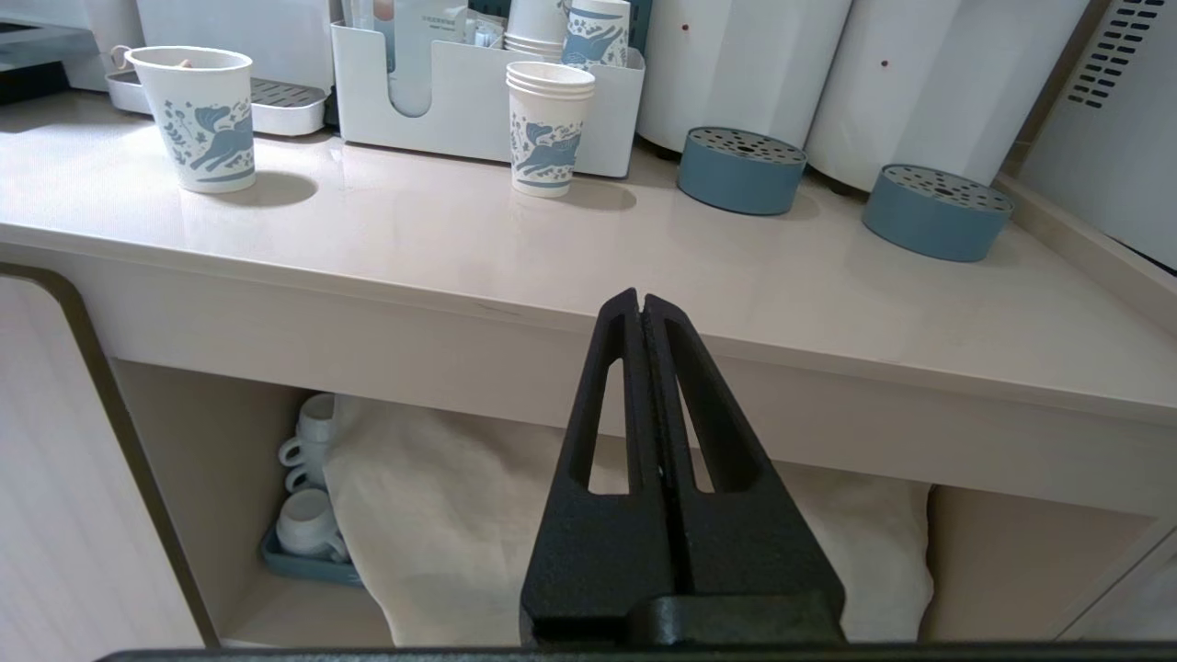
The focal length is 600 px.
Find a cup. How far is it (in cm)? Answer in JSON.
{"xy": [194, 79], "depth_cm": 39.5}
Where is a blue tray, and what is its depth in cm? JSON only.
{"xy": [291, 566], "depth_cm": 71.8}
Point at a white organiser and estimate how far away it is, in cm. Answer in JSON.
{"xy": [460, 130], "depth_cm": 56.5}
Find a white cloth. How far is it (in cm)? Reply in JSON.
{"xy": [439, 474], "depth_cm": 67.8}
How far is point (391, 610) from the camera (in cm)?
65.5
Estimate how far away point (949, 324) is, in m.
0.43
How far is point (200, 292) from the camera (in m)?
0.39
